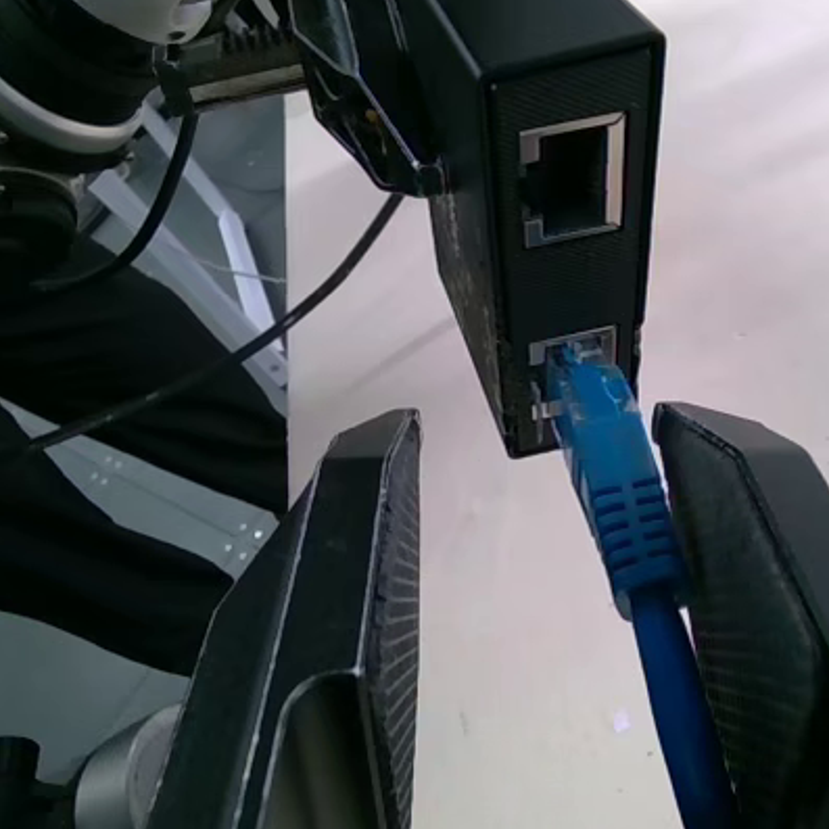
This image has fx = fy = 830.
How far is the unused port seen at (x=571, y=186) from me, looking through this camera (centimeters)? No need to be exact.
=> about 9 cm
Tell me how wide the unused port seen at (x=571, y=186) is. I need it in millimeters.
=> about 12 mm
